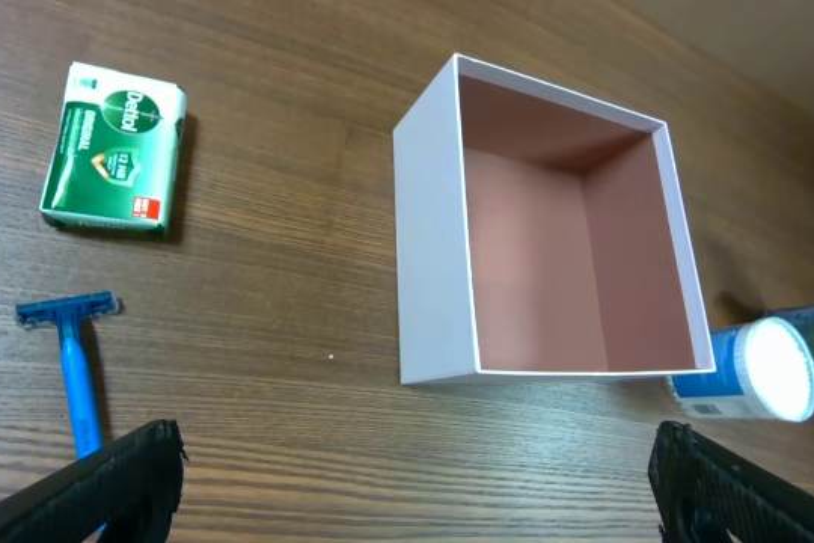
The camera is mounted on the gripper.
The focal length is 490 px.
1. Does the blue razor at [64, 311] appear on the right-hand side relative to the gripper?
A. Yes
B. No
B.
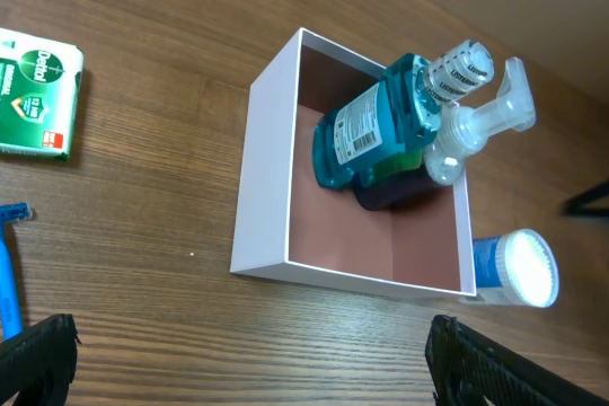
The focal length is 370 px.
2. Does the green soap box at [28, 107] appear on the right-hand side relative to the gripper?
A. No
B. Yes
A.
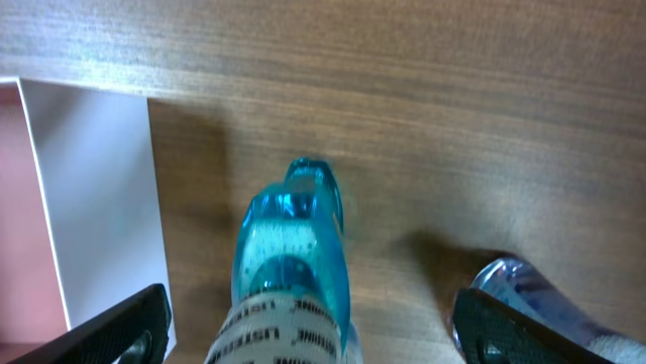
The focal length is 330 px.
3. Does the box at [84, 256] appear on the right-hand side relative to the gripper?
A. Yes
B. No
B.
